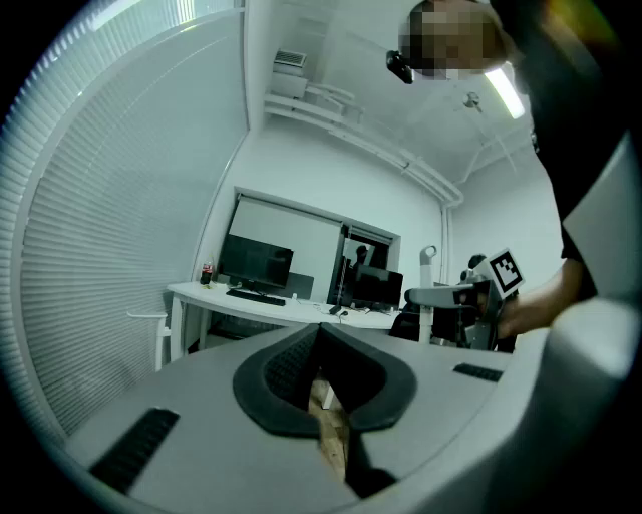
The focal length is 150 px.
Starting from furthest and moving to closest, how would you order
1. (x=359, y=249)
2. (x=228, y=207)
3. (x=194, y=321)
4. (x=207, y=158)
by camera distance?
(x=359, y=249), (x=228, y=207), (x=194, y=321), (x=207, y=158)

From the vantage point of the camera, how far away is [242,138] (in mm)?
1204

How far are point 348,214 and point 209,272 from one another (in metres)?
1.522

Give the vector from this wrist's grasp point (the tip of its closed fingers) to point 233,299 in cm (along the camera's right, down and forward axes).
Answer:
(-56.8, 25.2, 79.0)

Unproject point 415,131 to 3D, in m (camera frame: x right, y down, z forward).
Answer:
(1.360, -1.709, 1.533)

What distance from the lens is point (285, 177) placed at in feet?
5.146

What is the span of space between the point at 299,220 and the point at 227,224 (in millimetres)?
814

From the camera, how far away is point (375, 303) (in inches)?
57.30

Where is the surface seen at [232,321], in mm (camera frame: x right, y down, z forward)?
(-1230, 979, 1890)

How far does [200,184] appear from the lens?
863 millimetres

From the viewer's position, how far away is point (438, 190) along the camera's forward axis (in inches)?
78.82

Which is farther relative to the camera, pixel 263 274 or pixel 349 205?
pixel 349 205

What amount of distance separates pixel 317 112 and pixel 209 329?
2798 mm

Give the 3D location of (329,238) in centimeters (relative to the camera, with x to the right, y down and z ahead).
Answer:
(13.6, -18.1, 178.0)

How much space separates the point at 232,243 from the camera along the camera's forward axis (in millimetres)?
1218

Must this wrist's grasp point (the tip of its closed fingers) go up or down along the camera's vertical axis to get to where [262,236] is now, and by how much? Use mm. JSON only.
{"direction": "up", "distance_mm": 242}

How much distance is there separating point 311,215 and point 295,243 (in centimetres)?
39.1

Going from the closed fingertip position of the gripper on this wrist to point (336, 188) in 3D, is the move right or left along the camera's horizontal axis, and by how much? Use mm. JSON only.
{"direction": "right", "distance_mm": 214}

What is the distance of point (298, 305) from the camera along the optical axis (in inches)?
46.31

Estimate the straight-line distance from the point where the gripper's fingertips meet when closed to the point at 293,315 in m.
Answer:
0.873

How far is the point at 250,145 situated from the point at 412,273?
8.639 ft

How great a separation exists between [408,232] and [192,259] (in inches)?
99.55

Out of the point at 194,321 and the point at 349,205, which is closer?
the point at 194,321

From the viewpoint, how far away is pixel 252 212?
1.582 m

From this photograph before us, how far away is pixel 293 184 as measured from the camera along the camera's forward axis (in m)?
1.583

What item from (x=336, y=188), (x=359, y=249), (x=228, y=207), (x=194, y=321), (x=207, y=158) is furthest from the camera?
(x=359, y=249)

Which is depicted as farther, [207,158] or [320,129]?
[320,129]
